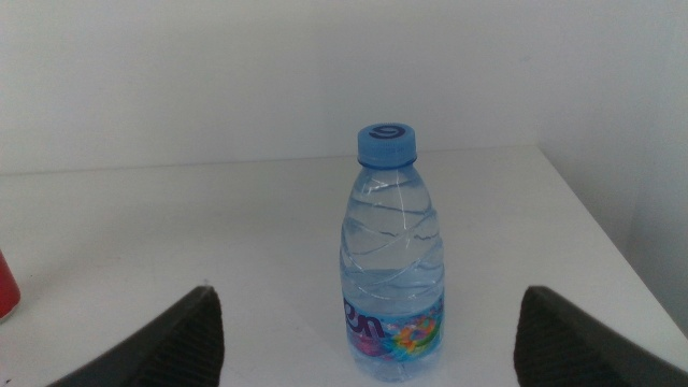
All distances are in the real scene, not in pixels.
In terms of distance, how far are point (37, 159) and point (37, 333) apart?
0.383 m

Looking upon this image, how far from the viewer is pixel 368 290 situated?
28.1cm

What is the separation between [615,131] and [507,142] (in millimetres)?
132

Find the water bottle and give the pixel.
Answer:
(392, 258)

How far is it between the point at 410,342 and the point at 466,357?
0.068 meters

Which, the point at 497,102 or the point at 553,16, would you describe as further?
the point at 497,102

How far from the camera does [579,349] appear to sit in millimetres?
89

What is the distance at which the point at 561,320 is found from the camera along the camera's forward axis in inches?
3.78

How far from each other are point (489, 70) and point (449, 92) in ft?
0.174

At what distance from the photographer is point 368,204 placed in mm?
263

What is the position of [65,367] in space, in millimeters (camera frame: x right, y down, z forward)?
(-198, 124, 347)

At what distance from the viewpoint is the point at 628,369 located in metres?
0.079

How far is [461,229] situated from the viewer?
47.6 cm

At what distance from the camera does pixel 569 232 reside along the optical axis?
464 millimetres

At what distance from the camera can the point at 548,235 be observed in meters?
0.460

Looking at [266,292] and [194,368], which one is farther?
[266,292]

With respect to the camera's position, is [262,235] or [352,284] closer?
[352,284]

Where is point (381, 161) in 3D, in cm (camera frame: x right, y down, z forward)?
(1.9, -1.6, 25.0)
